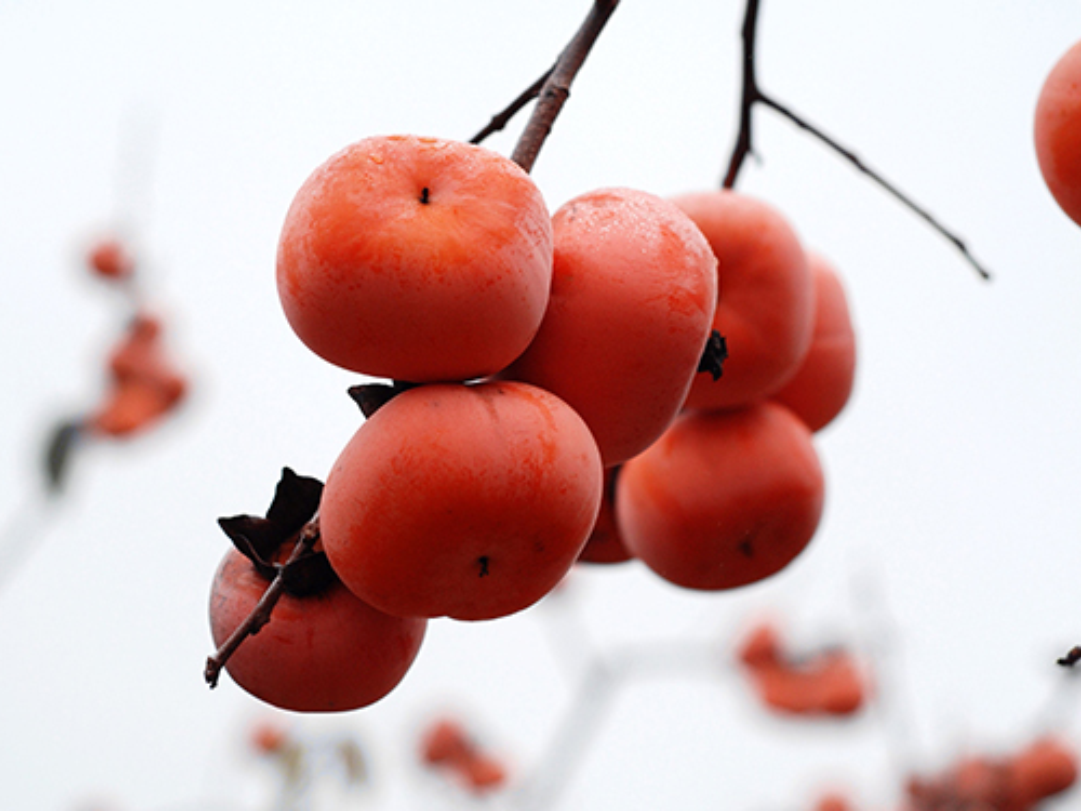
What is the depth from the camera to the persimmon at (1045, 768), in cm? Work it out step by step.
Opposite edges: (1013, 794), (1078, 758)
True size across the line of sight: about 5.0 cm
Apparent size = sqrt((1078 - 1013)^2 + (794 - 758)^2) = 74 px
Focal length: about 6090 px
Distance = focal length * true size / apparent size = 6090 * 5.0 / 74 = 411.5 cm
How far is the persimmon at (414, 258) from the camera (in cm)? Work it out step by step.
Opposite edges: (276, 258), (552, 258)
True size across the line of sight: about 5.9 cm
Apparent size = 552 - 276 = 276 px
Distance = focal length * true size / apparent size = 6090 * 5.9 / 276 = 130.2 cm
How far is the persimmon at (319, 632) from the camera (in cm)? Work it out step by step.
Opposite edges: (209, 595), (413, 663)
True size across the line of sight: about 4.7 cm
Apparent size = sqrt((413 - 209)^2 + (663 - 595)^2) = 215 px
Distance = focal length * true size / apparent size = 6090 * 4.7 / 215 = 133.1 cm
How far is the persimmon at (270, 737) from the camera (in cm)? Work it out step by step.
Opposite edges: (250, 739), (289, 739)
True size across the line of sight: about 2.6 cm
Apparent size = 289 - 250 = 39 px
Distance = focal length * true size / apparent size = 6090 * 2.6 / 39 = 406.0 cm
